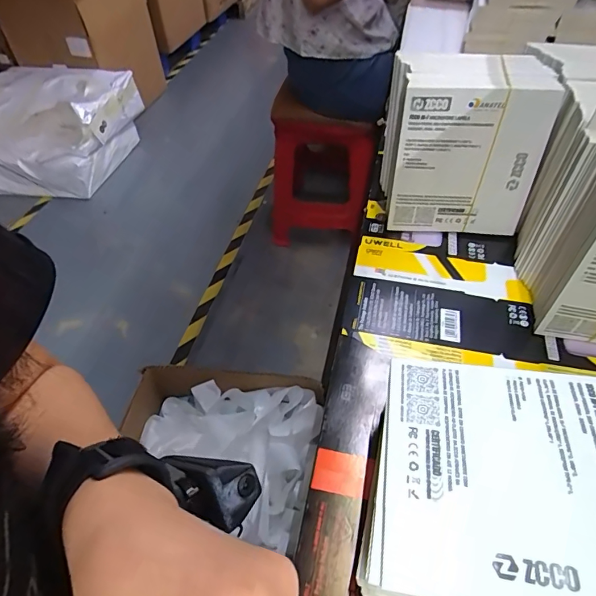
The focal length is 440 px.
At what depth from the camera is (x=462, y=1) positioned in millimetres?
880

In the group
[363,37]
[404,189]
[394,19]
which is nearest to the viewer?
[404,189]

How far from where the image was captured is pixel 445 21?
0.874m

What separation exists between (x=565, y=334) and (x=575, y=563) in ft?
0.590

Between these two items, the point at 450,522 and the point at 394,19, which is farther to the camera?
the point at 394,19

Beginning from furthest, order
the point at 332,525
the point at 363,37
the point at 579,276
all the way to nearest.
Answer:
the point at 363,37
the point at 579,276
the point at 332,525

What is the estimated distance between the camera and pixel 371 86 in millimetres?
1110

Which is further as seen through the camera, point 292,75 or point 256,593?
point 292,75

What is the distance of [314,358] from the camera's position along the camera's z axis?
1.280 m

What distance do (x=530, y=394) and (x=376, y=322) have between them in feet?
0.427

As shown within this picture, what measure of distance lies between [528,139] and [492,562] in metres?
0.294

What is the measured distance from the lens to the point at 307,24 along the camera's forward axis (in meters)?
1.094

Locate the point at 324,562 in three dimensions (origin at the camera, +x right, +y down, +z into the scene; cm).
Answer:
(1.4, 13.8, 22.7)

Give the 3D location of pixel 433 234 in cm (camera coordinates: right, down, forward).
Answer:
(12.4, -5.8, 39.7)

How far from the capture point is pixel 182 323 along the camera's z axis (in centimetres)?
140.7

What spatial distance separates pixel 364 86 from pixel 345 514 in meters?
1.105

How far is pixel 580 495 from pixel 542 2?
2.276 ft

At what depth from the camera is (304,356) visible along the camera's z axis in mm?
1293

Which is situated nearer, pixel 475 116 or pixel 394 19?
pixel 475 116

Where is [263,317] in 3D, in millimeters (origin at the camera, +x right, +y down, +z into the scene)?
(-111, 60, 1376)

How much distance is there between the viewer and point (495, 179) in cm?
35.8

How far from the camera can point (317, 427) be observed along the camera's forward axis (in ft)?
2.148
